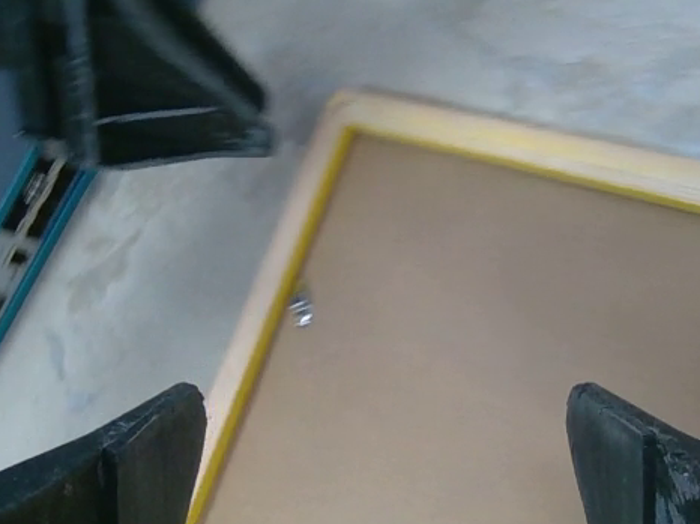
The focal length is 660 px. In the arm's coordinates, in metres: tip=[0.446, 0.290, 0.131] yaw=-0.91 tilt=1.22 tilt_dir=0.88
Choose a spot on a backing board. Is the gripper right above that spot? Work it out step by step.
Backing board: at (494, 377)
Spot straight below the gripper: (537, 435)
Gap right in the image ≈ -0.015 m
Gap up in the image ≈ 0.023 m
Image right, in the arm's axes = (cos(yaw), sin(yaw)) = (cos(-0.91), sin(-0.91)) = (0.614, -0.790)
Image up, in the arm's axes = (-sin(yaw), cos(yaw)) = (0.790, 0.614)
Move = gap right × image right + gap up × image up = -0.015 × (0.614, -0.790) + 0.023 × (0.790, 0.614) = (0.009, 0.026) m
Goal = tip + move = (0.446, 0.290) + (0.009, 0.026) = (0.455, 0.316) m
Distance to move = √(0.009² + 0.026²) = 0.028 m
Lined up (within 0.02 m)? 0.028 ≥ 0.02, so no
